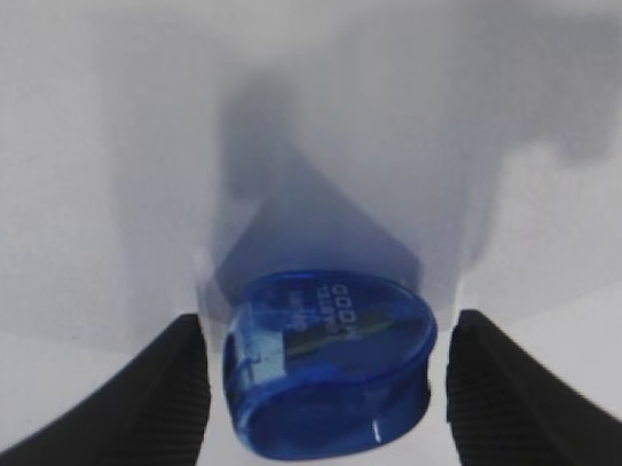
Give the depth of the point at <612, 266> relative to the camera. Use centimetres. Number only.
12.7
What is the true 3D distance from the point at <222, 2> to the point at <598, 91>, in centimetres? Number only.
7.3
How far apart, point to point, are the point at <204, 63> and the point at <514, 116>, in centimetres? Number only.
6.0
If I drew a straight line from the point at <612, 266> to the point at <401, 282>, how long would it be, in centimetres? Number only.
4.8
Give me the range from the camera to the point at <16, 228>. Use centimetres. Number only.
11.5
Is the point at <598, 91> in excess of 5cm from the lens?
Yes.
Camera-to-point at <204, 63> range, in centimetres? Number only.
10.1
